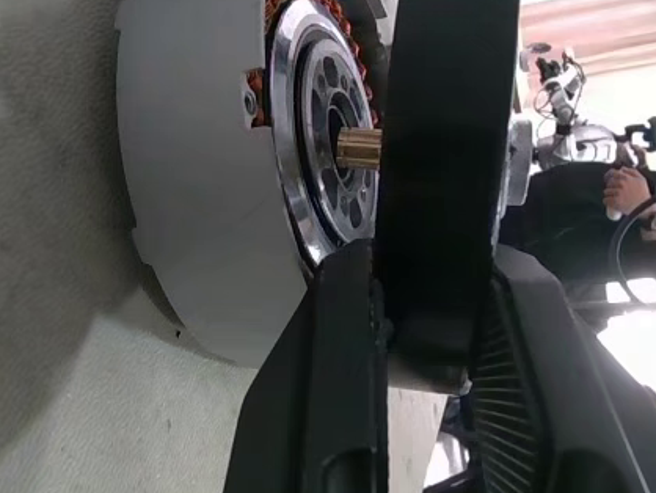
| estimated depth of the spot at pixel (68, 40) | 10 cm. |
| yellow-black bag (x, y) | Not in this picture. |
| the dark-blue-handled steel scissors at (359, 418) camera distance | Can't see any dark-blue-handled steel scissors. |
